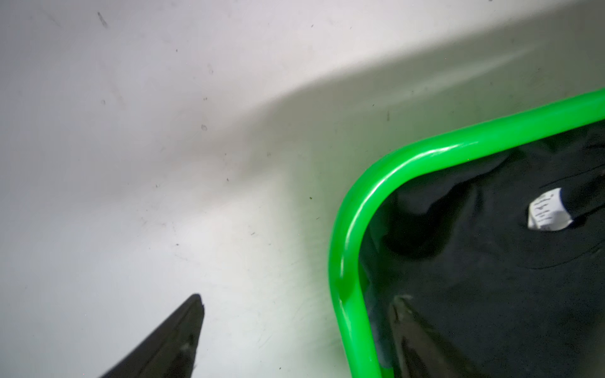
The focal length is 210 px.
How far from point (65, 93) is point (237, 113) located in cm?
13.8

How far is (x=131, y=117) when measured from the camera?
178 millimetres

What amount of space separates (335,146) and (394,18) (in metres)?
0.117

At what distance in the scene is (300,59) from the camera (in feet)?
0.606

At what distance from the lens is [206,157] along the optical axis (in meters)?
0.188

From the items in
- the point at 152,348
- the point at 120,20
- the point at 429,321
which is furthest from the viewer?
the point at 429,321

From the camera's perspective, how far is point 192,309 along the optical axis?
0.279 ft

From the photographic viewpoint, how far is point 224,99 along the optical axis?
183 millimetres

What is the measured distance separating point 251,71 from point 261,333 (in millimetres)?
235

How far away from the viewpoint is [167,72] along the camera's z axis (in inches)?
6.94

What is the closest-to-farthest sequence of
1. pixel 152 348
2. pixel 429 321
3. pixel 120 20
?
pixel 152 348 → pixel 120 20 → pixel 429 321

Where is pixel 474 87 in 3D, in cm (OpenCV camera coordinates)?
(16.6, -8.8, 20.1)

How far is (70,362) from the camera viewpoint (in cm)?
20.4

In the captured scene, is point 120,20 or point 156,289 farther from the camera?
point 156,289

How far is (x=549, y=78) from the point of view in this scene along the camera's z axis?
0.674ft

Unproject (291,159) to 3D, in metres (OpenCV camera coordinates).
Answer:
(-0.008, -0.023, 0.195)

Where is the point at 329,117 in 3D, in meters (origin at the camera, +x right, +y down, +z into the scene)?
(0.027, -0.058, 0.193)

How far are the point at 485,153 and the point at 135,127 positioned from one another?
25.1 cm

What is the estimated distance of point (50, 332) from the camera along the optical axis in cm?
19.8

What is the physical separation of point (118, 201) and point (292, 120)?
0.168 metres

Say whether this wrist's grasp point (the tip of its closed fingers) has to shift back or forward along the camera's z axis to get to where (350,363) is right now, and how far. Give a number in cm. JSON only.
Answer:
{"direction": "forward", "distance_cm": 2.7}

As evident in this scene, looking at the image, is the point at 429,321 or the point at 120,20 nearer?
the point at 120,20

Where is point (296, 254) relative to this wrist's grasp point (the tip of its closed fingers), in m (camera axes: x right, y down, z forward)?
(-0.004, 0.013, 0.112)

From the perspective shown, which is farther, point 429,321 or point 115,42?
point 429,321

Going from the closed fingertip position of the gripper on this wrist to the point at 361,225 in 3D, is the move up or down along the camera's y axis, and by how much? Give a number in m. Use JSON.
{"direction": "up", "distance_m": 0.031}

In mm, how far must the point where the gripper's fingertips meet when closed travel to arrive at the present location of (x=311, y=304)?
136

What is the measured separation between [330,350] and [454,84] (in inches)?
10.92
